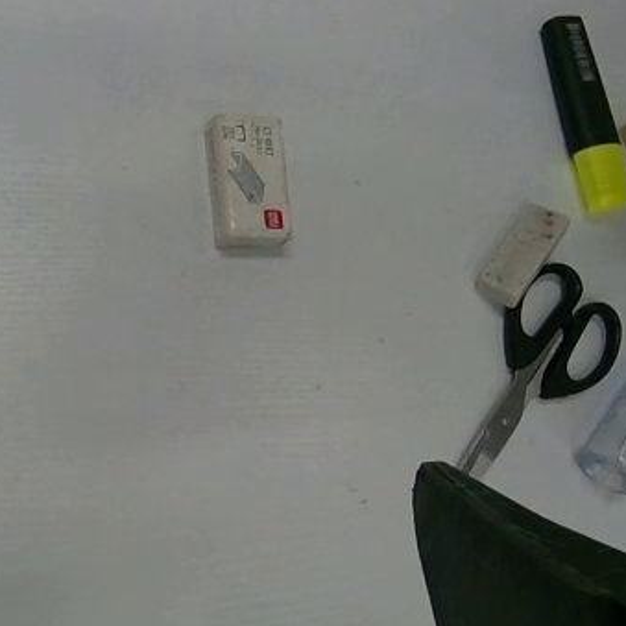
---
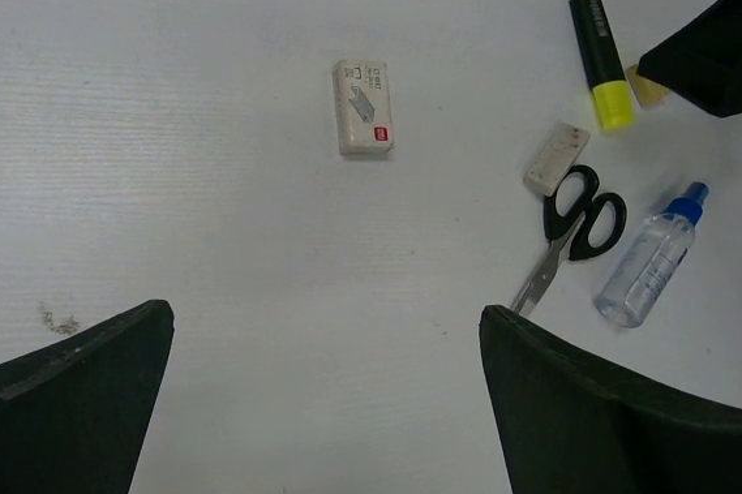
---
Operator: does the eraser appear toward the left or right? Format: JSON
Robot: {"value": "right"}
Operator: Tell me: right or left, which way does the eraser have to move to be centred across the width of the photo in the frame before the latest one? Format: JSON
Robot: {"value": "left"}
